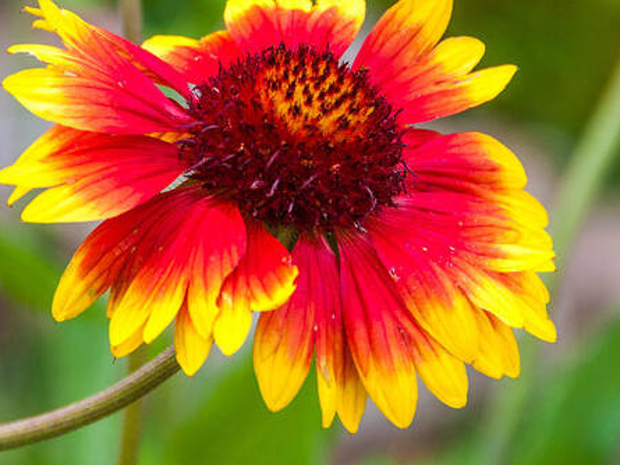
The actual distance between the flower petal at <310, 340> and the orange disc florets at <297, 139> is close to 3.1 centimeters.
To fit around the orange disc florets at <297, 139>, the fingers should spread 2.9 centimeters.
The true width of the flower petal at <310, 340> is 1.1 centimeters.
